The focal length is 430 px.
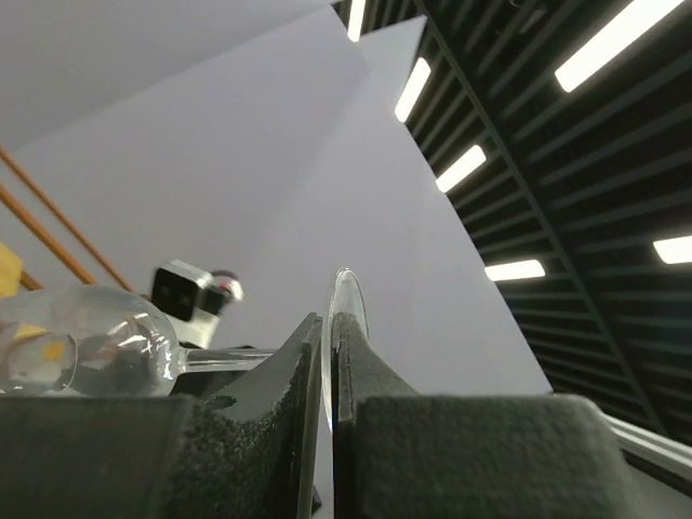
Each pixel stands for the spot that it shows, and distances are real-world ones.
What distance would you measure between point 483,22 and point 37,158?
2.217 m

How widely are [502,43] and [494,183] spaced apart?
37.18 inches

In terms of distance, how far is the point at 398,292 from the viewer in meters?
0.908

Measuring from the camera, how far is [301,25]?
95.6cm

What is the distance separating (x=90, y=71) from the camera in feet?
2.661

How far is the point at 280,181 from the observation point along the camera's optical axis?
0.922 metres

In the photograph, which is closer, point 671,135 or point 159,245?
point 159,245

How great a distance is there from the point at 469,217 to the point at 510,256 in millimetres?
459

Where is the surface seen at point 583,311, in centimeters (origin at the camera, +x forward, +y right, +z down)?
(277.4, 153.8, 30.8)

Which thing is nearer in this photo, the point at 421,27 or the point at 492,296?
the point at 492,296

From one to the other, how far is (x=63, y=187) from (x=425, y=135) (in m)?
2.962

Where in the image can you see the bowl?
(92, 351)

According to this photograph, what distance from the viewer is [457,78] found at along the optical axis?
2.740 metres

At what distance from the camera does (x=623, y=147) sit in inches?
75.39

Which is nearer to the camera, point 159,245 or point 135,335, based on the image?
point 135,335

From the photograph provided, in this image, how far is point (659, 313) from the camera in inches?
88.58

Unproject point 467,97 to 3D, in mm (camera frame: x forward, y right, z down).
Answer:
(2733, 762, -1084)

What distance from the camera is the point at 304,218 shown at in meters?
0.914
